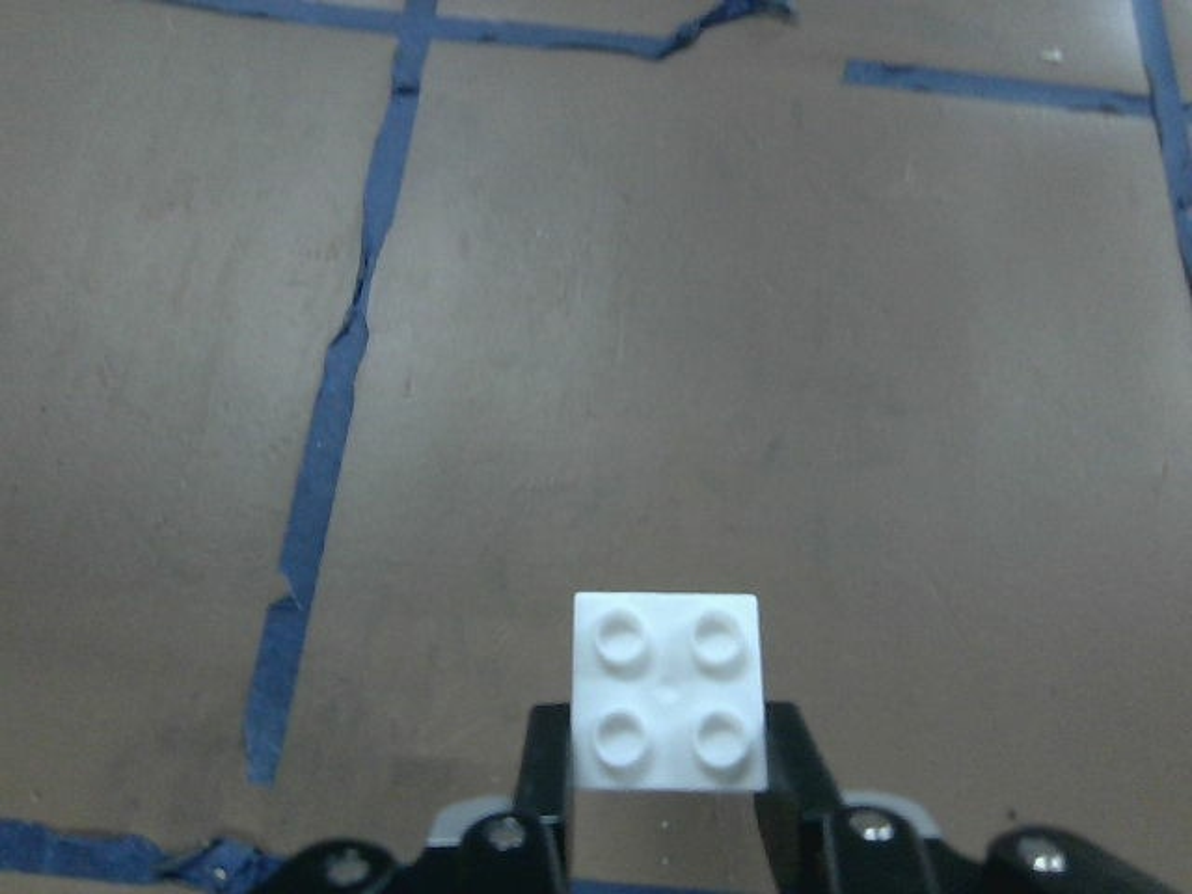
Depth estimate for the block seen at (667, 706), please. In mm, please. 144
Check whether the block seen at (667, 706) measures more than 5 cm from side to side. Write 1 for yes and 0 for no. 0
